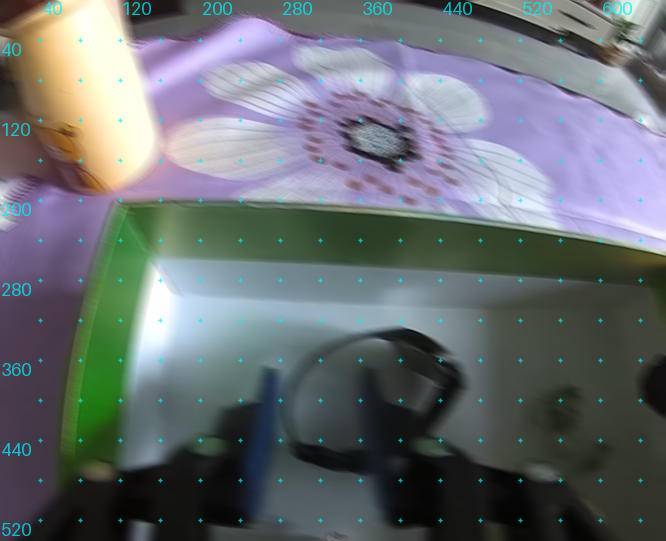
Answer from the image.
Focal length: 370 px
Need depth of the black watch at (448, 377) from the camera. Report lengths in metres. The black watch at (448, 377) is at a depth of 0.137m.
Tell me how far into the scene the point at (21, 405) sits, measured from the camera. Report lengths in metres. The distance between the camera and the point at (21, 405) comes out to 0.124m.
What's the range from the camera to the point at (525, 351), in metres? The estimated depth of the point at (525, 351) from the camera is 0.171m.
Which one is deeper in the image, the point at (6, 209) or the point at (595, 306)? Given the point at (595, 306) and the point at (6, 209), the farther one from the lens is the point at (595, 306).
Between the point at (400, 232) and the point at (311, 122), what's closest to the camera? Of the point at (400, 232) and the point at (311, 122), the one in front from the camera's view is the point at (400, 232).
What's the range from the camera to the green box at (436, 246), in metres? In camera coordinates, the green box at (436, 246) has a depth of 0.126m.
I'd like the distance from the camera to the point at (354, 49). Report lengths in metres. The point at (354, 49) has a depth from the camera of 0.279m.
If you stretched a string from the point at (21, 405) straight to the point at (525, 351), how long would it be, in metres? Measured point to point, the point at (21, 405) and the point at (525, 351) are 0.262m apart.
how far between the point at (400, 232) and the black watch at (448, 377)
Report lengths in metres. Going straight from the point at (400, 232) to the black watch at (448, 377) covers 0.063m.
